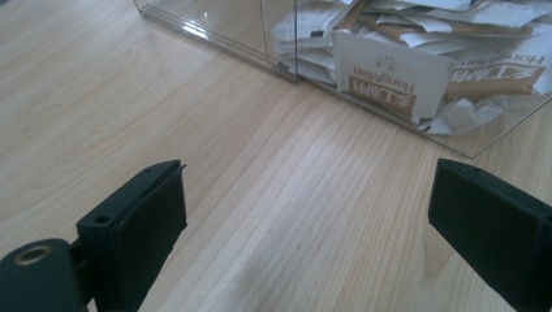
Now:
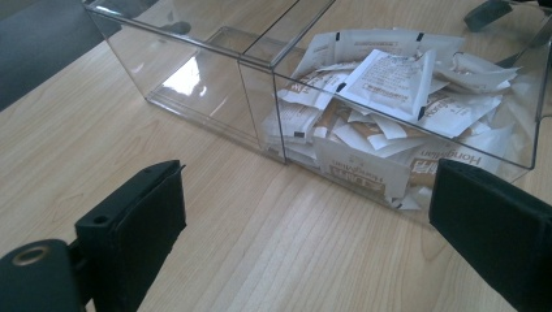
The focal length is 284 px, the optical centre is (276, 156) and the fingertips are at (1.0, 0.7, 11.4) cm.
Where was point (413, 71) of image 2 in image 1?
out of view
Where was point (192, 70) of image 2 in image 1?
out of view
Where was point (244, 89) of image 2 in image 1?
out of view
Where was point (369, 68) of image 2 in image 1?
out of view
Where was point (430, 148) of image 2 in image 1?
[474, 56]
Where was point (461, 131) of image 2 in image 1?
[524, 23]
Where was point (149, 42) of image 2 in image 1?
out of view
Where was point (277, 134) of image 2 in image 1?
[291, 39]
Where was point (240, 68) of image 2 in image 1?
out of view
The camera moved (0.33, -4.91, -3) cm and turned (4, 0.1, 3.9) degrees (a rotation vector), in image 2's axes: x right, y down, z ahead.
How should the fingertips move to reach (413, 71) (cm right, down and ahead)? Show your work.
Same point in image 1: out of view, so can't triangulate
Depth by eye ~ 18.8 cm
Right of the camera ~ 9.2 cm
Down from the camera ~ -5.7 cm
Offset = (right, down, depth) - fingertips = (9.2, -5.7, 18.8) - (1.0, 0.7, 11.4) = (8.2, -6.4, 7.4) cm
Between the fingers? no
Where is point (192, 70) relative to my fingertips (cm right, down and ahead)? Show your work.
Same point in image 1: out of view, so can't triangulate
Depth by eye ~ 21.6 cm
Right of the camera = (x - centre x) * depth / focal length = (192 - 276) * 21.6 / 284 = -6.4 cm
Down from the camera = (y - centre y) * depth / focal length = (70 - 156) * 21.6 / 284 = -6.5 cm
Offset = (right, down, depth) - fingertips = (-6.4, -6.5, 21.6) - (1.0, 0.7, 11.4) = (-7.4, -7.2, 10.2) cm
Between the fingers? no
